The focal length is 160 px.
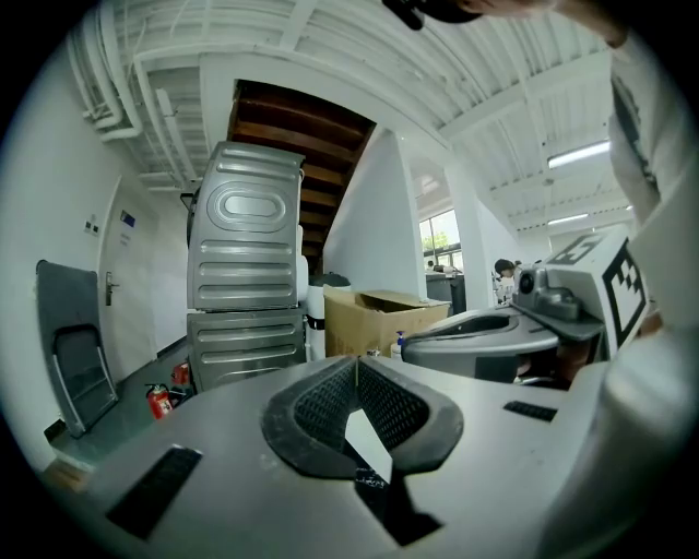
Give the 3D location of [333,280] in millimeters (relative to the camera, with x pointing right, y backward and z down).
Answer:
(-176, -1494, 16)

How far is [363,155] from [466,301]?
74.35 inches

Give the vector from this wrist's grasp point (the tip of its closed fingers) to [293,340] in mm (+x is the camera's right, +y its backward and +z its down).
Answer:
(-275, -579, 224)

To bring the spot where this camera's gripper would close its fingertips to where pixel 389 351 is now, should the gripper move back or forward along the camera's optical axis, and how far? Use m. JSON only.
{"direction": "forward", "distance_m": 0.513}

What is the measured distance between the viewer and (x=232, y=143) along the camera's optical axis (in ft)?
1.85

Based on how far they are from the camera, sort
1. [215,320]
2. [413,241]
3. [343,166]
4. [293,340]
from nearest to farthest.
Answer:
[215,320] < [293,340] < [413,241] < [343,166]

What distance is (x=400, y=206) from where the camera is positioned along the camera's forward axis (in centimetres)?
119.8

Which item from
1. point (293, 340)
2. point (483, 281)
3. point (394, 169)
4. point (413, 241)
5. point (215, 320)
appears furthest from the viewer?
point (483, 281)

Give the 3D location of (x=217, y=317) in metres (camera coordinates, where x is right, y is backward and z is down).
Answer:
(-0.530, -0.534, 0.153)

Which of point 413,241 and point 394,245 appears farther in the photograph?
point 394,245

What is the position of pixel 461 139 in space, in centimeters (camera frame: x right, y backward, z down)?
(115.0, -124.7, -147.9)

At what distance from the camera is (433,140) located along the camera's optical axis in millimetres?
1225

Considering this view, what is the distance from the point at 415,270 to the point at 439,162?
1.43m

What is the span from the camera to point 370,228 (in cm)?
149.3

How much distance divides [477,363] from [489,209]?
3712 mm

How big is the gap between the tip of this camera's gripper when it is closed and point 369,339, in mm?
569

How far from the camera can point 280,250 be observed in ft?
2.27

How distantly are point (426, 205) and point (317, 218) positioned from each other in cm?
433.2

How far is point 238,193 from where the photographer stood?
59.7 cm

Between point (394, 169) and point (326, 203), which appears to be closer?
point (394, 169)

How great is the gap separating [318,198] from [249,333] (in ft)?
5.15

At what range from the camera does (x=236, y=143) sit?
0.58 meters

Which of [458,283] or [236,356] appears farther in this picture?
[458,283]

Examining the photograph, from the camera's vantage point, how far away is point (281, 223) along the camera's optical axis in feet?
2.29

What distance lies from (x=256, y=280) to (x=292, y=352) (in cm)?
35.4

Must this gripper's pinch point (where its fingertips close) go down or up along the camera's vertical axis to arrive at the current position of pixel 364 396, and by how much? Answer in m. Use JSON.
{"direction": "down", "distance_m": 0.024}

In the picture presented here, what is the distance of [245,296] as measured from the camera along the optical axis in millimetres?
599
